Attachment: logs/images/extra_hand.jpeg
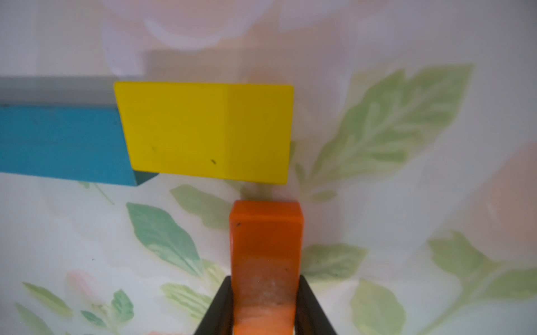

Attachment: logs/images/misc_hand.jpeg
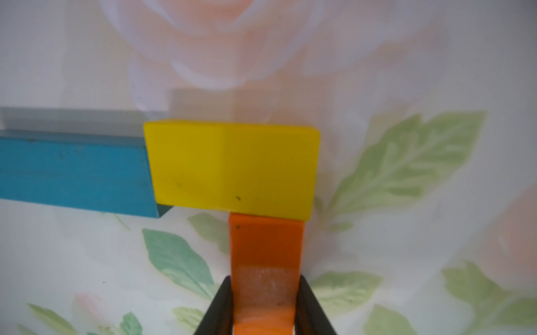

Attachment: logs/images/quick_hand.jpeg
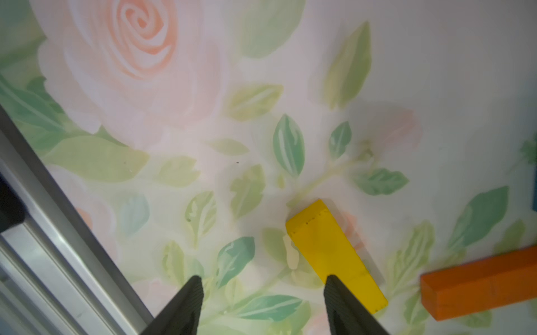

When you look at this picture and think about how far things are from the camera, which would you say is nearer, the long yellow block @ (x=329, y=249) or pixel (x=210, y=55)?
I'd say pixel (x=210, y=55).
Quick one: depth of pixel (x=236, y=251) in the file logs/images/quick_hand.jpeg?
5.7 in from the camera.
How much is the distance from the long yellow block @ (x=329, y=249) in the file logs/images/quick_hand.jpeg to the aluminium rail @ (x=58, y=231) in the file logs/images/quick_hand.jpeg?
Just about 7.5 in.
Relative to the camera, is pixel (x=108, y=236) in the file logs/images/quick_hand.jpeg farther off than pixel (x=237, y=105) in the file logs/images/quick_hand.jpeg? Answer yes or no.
yes
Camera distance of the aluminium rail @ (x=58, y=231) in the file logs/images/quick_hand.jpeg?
The camera is 5.2 in from the aluminium rail @ (x=58, y=231) in the file logs/images/quick_hand.jpeg.
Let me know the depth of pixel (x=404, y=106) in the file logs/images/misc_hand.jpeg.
Roughly 2.5 in.
